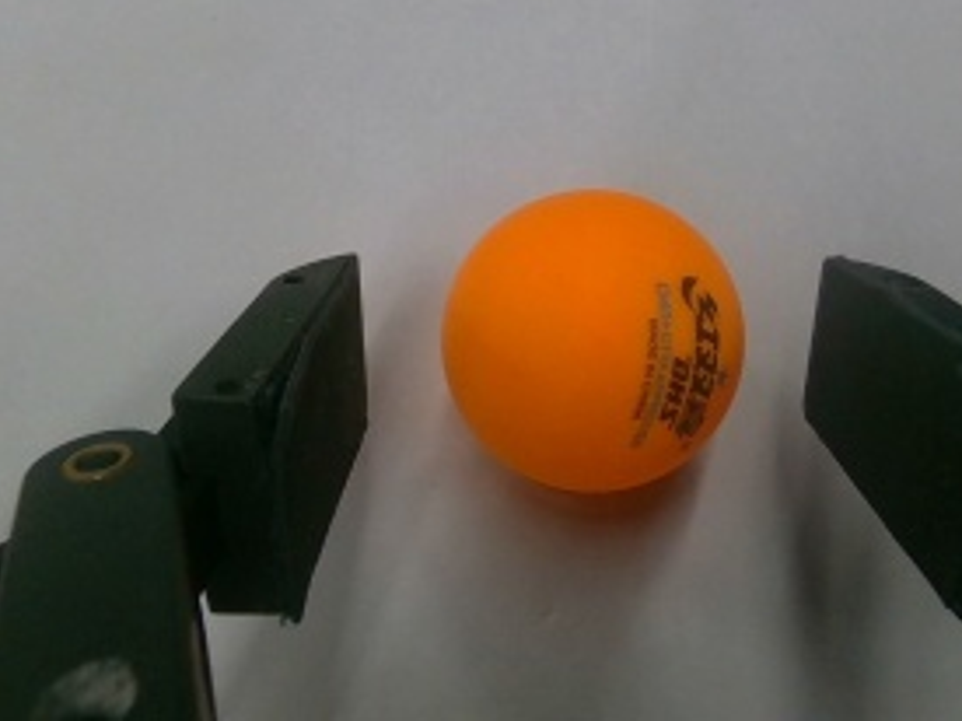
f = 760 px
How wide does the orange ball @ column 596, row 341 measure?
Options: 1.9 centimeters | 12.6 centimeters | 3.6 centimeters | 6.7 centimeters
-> 3.6 centimeters
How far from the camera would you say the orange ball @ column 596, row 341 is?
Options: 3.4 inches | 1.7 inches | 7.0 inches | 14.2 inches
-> 3.4 inches
